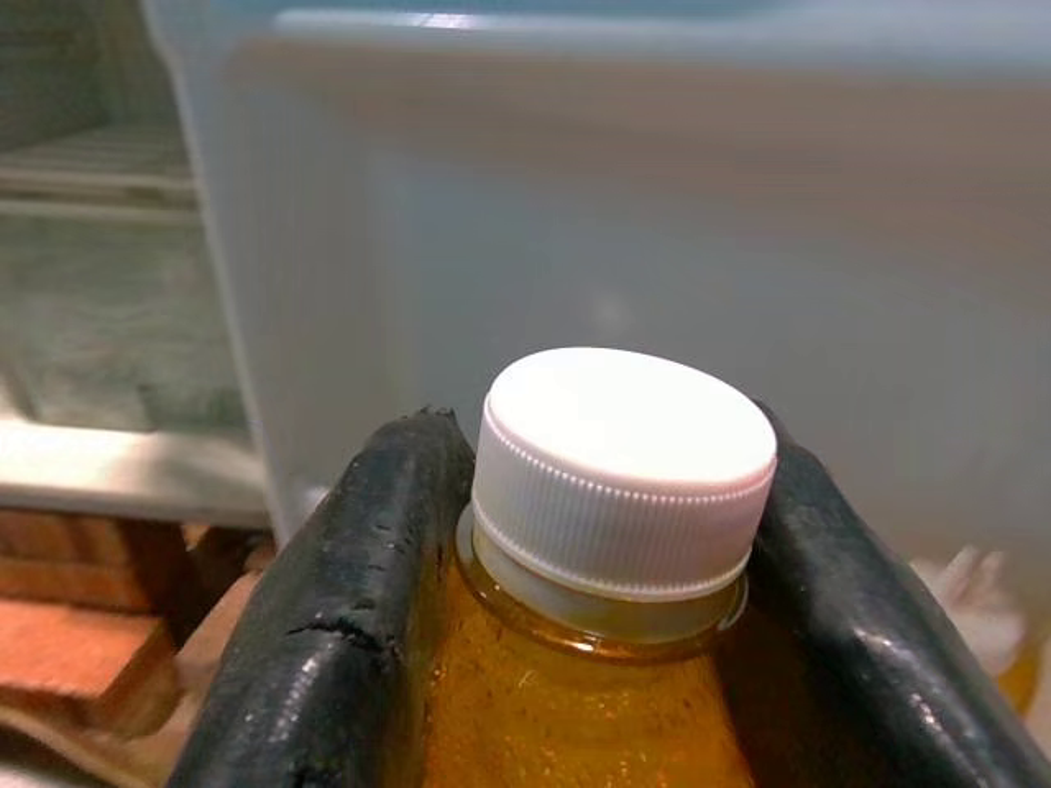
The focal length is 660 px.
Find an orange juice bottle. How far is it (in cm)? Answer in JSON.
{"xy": [624, 468], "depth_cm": 5.8}
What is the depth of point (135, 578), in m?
0.66
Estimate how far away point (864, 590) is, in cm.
5.9
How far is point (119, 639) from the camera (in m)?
0.65
